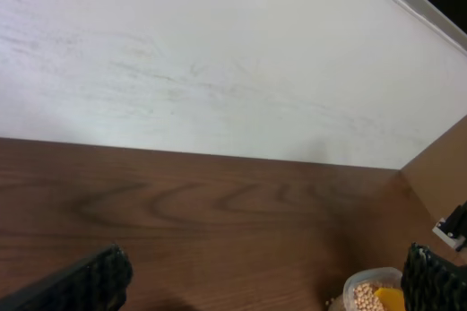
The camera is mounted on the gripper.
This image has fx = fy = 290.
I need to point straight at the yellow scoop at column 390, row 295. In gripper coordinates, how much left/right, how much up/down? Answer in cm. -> The gripper should go 18.6 cm right and 31.0 cm down.
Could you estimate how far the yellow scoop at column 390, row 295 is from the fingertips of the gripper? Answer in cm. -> Estimated at 43.4 cm.
